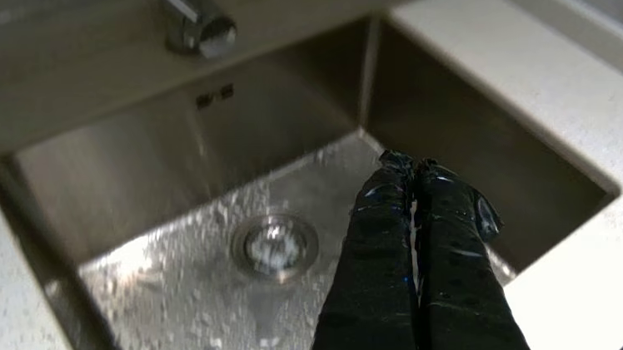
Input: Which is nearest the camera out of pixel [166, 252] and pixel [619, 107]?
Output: Pixel [619, 107].
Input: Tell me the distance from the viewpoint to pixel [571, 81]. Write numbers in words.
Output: Twenty-five inches.
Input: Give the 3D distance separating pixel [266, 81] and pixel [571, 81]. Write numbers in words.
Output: Fourteen inches.
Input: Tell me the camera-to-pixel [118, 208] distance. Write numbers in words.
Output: Twenty-seven inches.
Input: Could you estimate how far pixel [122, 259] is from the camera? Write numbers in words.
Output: Twenty-eight inches.
